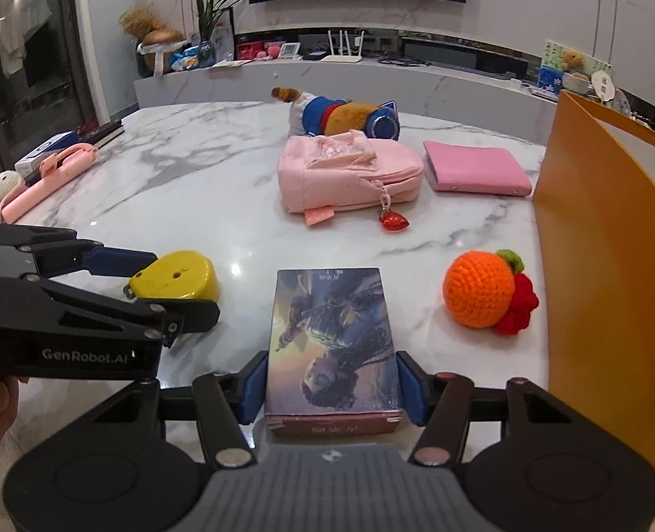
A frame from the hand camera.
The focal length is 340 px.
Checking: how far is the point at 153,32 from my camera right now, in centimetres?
171.2 cm

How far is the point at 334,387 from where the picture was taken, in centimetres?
12.0 cm

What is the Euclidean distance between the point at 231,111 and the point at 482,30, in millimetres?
1521 mm

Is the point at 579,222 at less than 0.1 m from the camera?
Nope

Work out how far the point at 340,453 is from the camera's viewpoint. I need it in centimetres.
5.6 cm

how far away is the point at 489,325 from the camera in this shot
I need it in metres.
0.168 m

